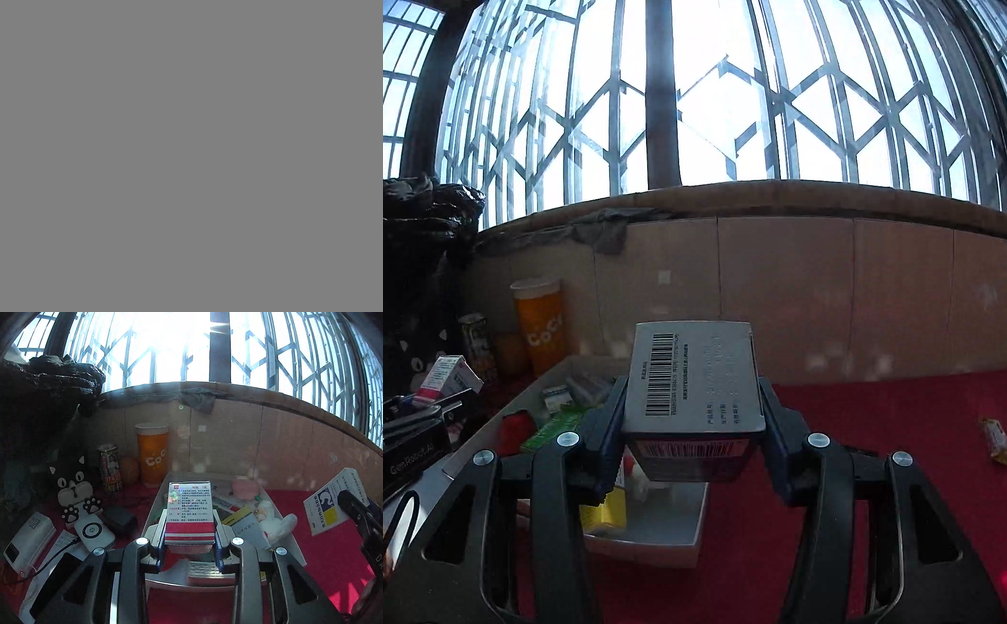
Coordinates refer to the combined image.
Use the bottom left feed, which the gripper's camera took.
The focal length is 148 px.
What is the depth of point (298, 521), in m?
0.280
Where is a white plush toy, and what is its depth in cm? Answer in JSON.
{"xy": [275, 521], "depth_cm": 20.7}
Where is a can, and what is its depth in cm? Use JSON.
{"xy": [110, 468], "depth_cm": 29.8}
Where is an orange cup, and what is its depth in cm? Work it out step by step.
Position in the image: (152, 453)
Opposite edges: (139, 456), (166, 453)
Size in pixels = √((166 - 139)² + (456 - 453)²) = 27 px
True size ≈ 6.8 cm
Distance = focal length × true size / size in pixels = 148 × 6.8 / 27 = 37.3 cm
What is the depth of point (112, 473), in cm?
30.6
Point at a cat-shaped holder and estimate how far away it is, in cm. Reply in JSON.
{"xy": [74, 489], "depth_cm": 27.0}
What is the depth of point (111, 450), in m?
0.287
